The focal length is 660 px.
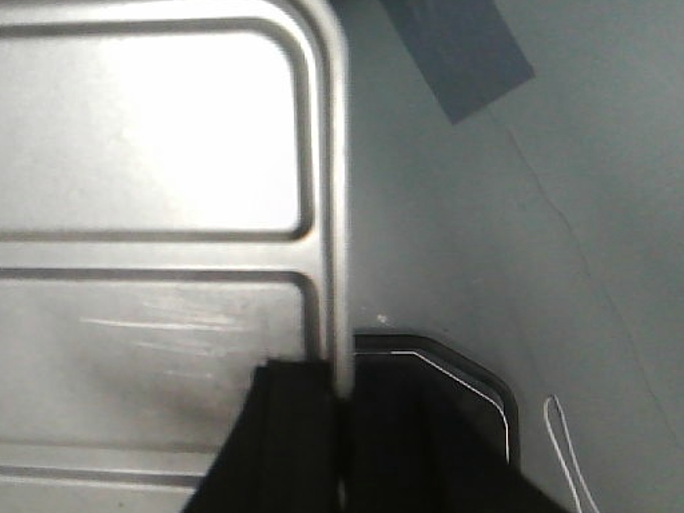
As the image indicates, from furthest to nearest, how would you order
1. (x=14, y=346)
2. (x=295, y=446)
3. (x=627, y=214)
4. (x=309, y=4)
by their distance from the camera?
(x=627, y=214) → (x=14, y=346) → (x=309, y=4) → (x=295, y=446)

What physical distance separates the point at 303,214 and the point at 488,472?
59 millimetres

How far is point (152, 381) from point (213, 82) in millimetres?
62

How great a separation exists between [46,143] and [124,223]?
0.020 meters

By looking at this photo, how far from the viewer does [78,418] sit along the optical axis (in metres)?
0.142

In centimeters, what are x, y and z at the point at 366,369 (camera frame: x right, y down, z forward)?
(0.4, 1.9, 11.1)

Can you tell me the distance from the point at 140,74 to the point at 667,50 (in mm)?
1000

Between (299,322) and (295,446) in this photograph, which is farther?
(299,322)

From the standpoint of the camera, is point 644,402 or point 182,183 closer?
point 182,183

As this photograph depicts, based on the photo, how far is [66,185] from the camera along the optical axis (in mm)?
122

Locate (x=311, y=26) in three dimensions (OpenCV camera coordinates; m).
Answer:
(-0.005, -0.039, 0.111)

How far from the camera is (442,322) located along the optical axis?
3.095ft

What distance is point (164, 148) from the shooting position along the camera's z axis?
0.118m

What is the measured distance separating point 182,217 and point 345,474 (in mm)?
59

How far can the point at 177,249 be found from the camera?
4.89 inches

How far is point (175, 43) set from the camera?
0.116m

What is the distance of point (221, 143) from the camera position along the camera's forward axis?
117 mm

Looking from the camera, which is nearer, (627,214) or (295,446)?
(295,446)

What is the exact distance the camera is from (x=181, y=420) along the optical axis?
0.453 ft

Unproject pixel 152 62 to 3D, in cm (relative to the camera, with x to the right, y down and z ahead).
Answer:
(-3.3, -3.4, 11.5)

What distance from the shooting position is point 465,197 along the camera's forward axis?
94.7 cm

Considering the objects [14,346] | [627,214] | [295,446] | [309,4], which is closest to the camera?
[295,446]

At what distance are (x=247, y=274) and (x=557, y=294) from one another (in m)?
0.871
